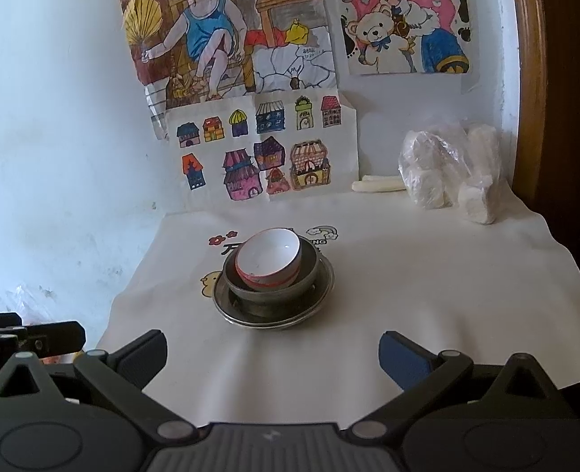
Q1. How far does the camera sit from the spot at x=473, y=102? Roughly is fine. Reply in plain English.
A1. Along the camera's viewing axis, the spot at x=473, y=102 is 0.58 m out.

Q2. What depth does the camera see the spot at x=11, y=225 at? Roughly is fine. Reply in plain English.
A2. The distance between the lens and the spot at x=11, y=225 is 0.75 m.

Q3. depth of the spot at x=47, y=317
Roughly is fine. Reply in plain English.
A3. The spot at x=47, y=317 sits 0.96 m from the camera.

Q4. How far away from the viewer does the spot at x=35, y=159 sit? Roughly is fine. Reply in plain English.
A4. Judging by eye, the spot at x=35, y=159 is 0.64 m from the camera.

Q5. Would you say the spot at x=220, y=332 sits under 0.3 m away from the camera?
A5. no

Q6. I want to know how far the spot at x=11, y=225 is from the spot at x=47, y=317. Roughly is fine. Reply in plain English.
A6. Going straight from the spot at x=11, y=225 to the spot at x=47, y=317 covers 0.41 m.

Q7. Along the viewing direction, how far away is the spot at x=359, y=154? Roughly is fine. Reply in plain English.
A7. Relative to the camera, the spot at x=359, y=154 sits at a depth of 0.66 m.

